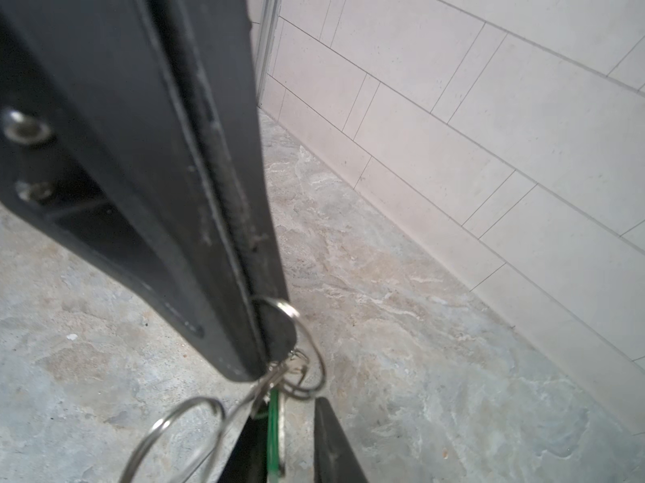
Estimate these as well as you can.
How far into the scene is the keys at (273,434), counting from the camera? 7 cm.
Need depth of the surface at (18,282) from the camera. 26 cm.
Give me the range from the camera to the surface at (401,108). 59 cm.
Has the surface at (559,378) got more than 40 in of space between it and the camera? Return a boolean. False
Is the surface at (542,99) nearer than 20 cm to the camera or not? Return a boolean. False
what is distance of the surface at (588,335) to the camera 51 cm.
